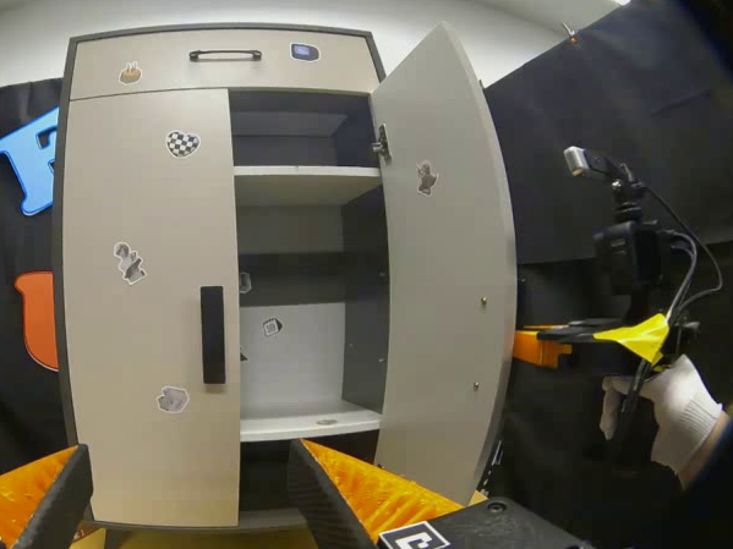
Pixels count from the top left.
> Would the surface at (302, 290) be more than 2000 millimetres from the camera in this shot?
No.
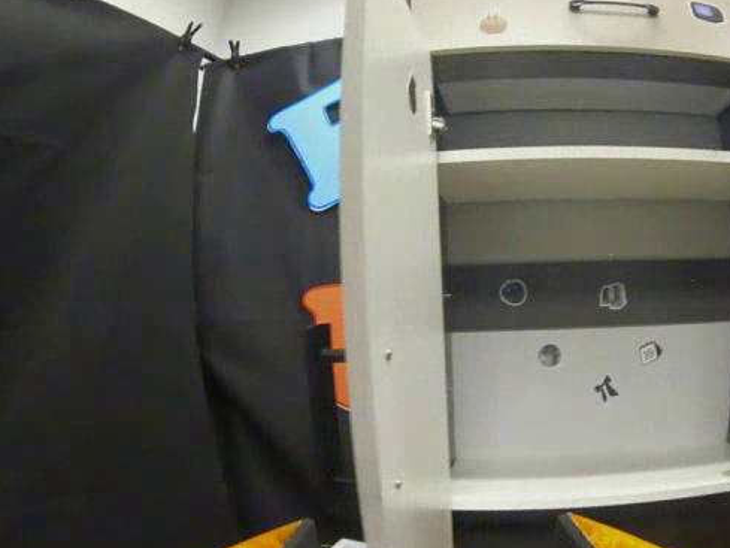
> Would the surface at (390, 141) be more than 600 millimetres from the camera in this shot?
No.
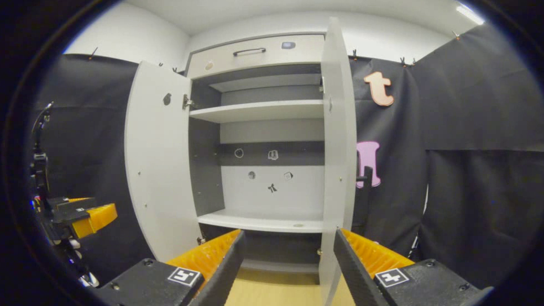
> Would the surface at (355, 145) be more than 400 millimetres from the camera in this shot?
No.
